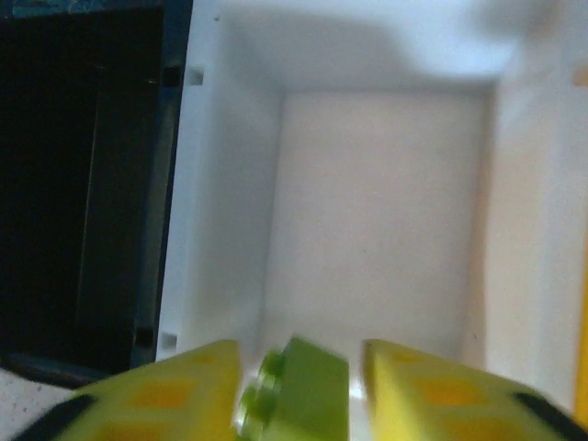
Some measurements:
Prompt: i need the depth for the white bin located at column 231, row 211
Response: approx. 0.143 meters

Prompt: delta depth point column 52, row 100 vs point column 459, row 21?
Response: approx. 0.078 meters

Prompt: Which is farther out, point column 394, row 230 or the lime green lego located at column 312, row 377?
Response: point column 394, row 230

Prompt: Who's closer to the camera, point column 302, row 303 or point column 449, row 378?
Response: point column 449, row 378

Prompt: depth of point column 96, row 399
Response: approx. 0.062 meters

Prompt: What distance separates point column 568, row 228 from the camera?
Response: approx. 0.091 meters

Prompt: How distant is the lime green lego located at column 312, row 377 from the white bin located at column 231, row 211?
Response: approx. 0.074 meters

